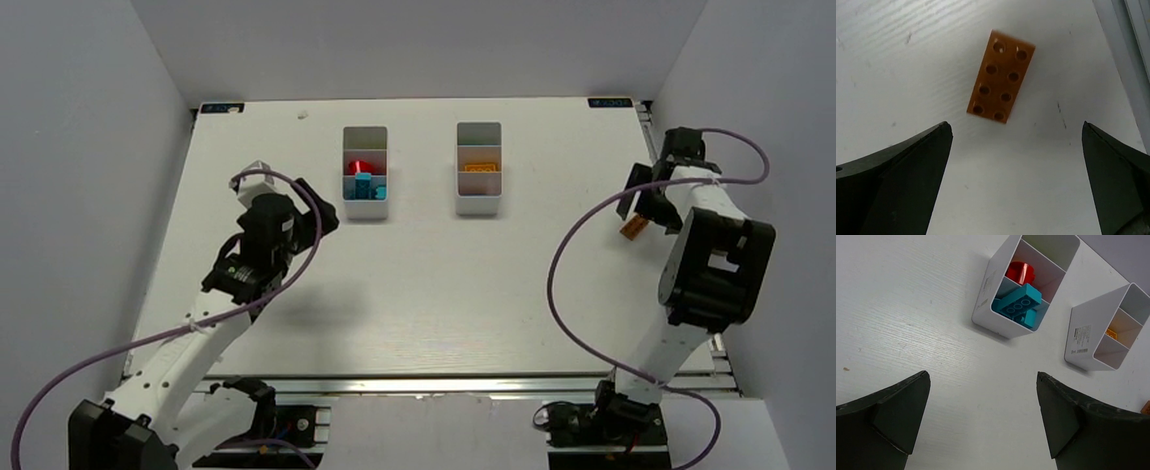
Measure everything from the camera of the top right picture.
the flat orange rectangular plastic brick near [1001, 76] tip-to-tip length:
6 cm
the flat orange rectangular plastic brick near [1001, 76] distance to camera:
17 cm
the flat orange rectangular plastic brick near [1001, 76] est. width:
3 cm
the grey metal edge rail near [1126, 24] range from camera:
18 cm
